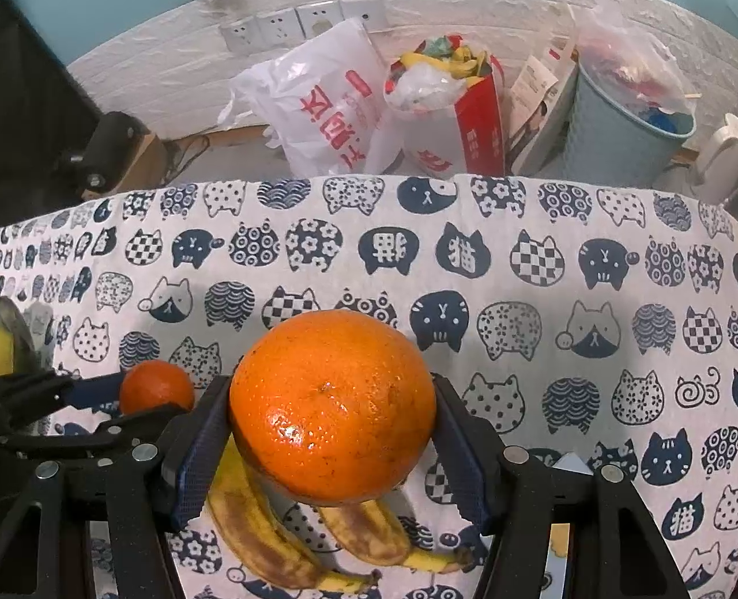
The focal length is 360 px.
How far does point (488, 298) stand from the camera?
20.9cm

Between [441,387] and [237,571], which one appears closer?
[441,387]

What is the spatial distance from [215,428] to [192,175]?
3.034 ft

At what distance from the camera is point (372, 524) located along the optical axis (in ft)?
0.509

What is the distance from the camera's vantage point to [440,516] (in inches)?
6.86

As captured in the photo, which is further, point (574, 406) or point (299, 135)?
point (299, 135)

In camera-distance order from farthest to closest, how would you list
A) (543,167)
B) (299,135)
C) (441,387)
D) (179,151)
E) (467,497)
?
1. (179,151)
2. (543,167)
3. (299,135)
4. (441,387)
5. (467,497)

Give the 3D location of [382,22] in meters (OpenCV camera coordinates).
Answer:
(0.042, -0.516, 0.518)

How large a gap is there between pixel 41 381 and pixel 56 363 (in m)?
0.094

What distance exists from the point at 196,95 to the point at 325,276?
0.783 m

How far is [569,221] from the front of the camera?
205 millimetres

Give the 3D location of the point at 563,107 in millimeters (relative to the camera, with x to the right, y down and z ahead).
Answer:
(360, -338, 502)

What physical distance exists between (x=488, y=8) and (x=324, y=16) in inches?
12.08

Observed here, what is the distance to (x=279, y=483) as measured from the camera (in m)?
0.087

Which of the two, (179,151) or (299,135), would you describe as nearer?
(299,135)

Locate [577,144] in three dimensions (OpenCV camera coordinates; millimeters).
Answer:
(397, -282, 535)

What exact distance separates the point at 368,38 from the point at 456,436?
69.0cm

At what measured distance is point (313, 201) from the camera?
0.777ft

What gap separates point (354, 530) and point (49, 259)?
42.0 centimetres

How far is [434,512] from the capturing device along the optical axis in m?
0.175

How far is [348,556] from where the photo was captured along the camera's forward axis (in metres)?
0.171

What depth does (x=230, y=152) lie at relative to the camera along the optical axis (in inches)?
32.59

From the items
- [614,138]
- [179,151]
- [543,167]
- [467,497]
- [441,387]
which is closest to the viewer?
[467,497]
